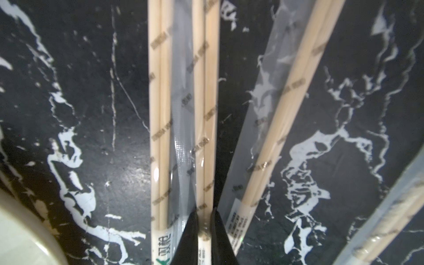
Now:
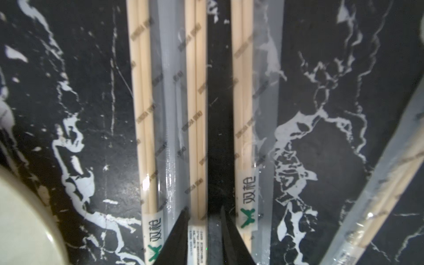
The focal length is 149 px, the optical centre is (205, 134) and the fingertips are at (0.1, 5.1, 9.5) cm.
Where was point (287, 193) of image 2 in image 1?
[297, 210]
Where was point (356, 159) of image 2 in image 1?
[372, 179]
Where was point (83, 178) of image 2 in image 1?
[83, 193]
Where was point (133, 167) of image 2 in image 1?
[137, 183]
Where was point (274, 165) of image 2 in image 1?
[286, 183]
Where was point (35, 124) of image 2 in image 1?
[27, 138]
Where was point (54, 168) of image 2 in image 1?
[51, 183]
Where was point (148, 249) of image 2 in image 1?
[156, 262]
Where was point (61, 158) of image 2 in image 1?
[58, 173]
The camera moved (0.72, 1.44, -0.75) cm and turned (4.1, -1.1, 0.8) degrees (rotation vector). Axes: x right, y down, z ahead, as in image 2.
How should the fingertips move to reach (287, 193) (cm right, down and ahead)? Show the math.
Match in image 1: (297, 210)
Lens distortion: small
With the camera's turn undone = (297, 210) rotated by (-4.1, 1.1, -0.8) degrees = (306, 224)
Parallax in y = 224 - 193 = 31 px
Pixels from centre = 224 - 134 = 90 px
Depth = (focal length * move down - pixels from centre * move ahead) / parallax = (149 * 1.44 - 90 * (-0.75)) / 31 = (214.56 - (-67.5)) / 31 = 282.06 / 31 = 9.1 cm
Right of the camera: about 5.0 cm
Down from the camera: about 3.4 cm
From the fingertips = (right, down, depth) - fingertips = (5.0, 3.4, 9.1) - (0.1, 5.1, 9.5) = (4.9, -1.7, -0.4) cm
Is that point where the fingertips would close? maybe
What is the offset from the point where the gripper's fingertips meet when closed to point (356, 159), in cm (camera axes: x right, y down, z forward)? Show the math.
Match in image 1: (372, 179)
Lens distortion: small
With the camera's turn undone = (372, 179) rotated by (-4.1, 1.1, -0.8) degrees = (384, 190)
Parallax in y = 190 - 159 = 31 px
Pixels from centre = 190 - 134 = 56 px
Depth = (focal length * move down - pixels from centre * move ahead) / parallax = (149 * 1.44 - 56 * (-0.75)) / 31 = (214.56 - (-42)) / 31 = 256.56 / 31 = 8.3 cm
Right of the camera = (x - centre x) * depth / focal length = (356 - 205) * 8.3 / 149 = 8.4 cm
Down from the camera = (y - centre y) * depth / focal length = (159 - 134) * 8.3 / 149 = 1.4 cm
From the fingertips = (right, down, depth) - fingertips = (8.4, 1.4, 8.3) - (0.1, 5.1, 9.5) = (8.3, -3.7, -1.2) cm
Is that point where the fingertips would close? no
